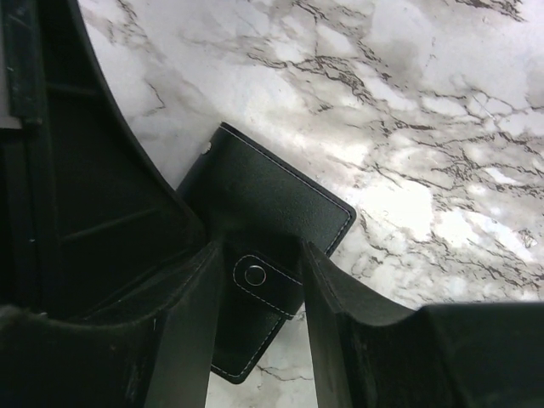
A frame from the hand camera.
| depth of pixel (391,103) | 175 millimetres |
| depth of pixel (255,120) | 174 millimetres |
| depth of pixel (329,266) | 109 millimetres |
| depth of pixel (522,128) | 177 millimetres |
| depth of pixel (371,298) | 83 millimetres |
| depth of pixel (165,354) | 65 millimetres |
